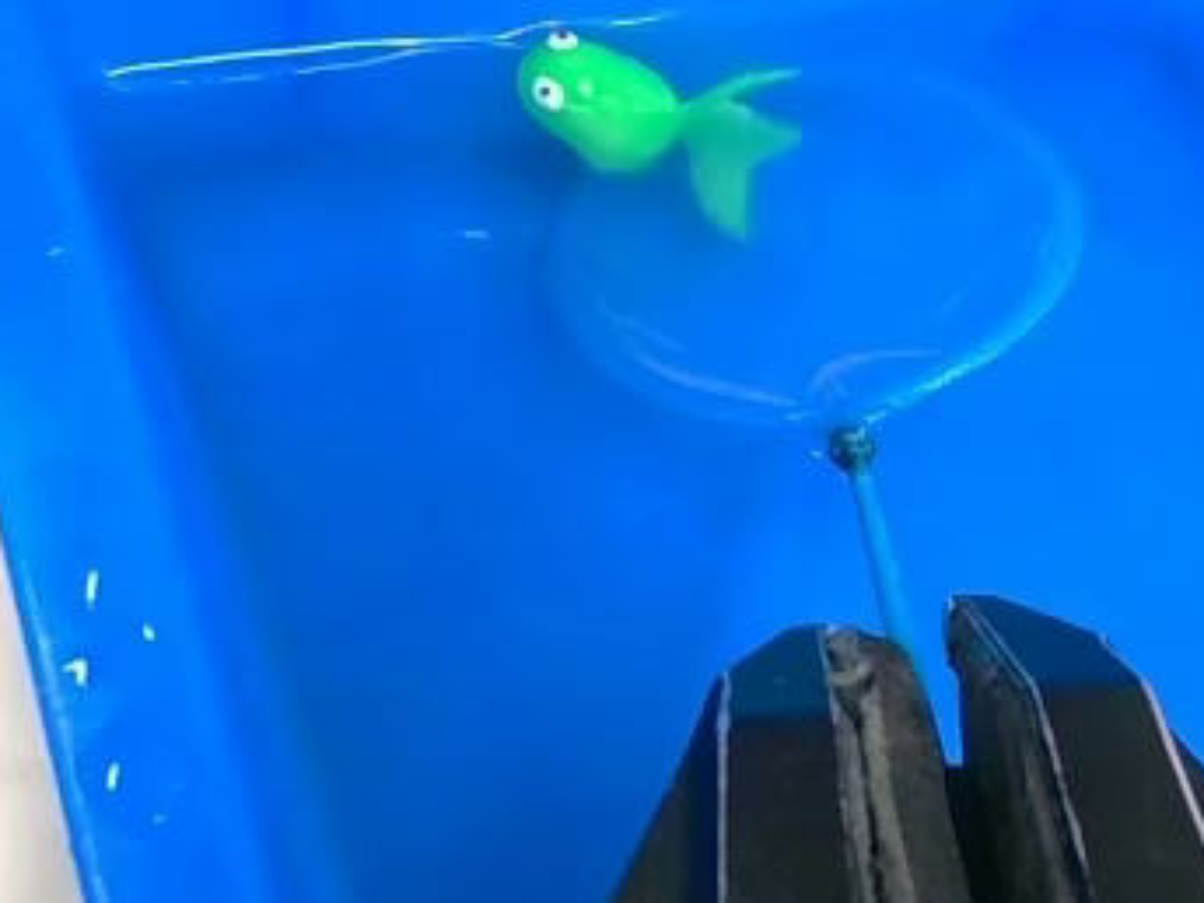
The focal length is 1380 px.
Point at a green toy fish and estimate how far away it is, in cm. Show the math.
Location: (586, 92)
Opposite edges: (542, 46), (768, 156)
Apparent span = sqrt((768 - 542)**2 + (156 - 46)**2) = 251 px
True span ~ 3.4 cm
Distance = focal length * true span / apparent span = 1380 * 3.4 / 251 = 18.7 cm
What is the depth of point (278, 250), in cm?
17.8
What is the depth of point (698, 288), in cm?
18.4
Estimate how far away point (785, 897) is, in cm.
6.3
